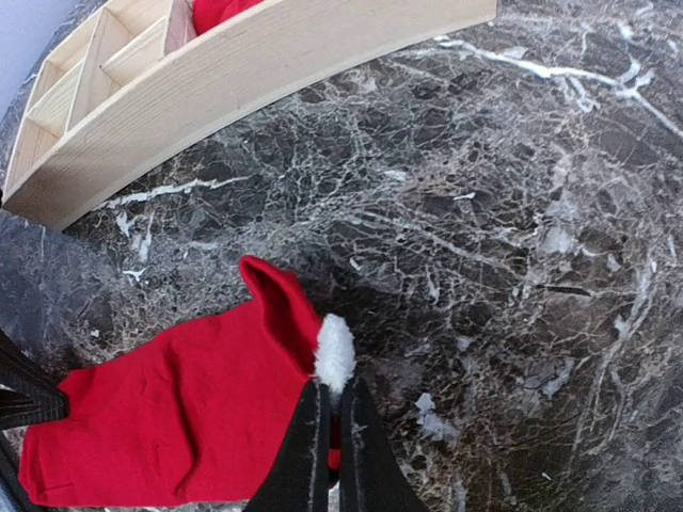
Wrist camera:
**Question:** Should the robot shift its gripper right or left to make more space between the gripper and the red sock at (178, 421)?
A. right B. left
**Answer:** A

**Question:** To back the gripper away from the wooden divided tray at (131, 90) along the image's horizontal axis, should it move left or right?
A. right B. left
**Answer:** A

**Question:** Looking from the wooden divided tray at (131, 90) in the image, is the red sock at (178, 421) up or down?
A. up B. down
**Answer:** B

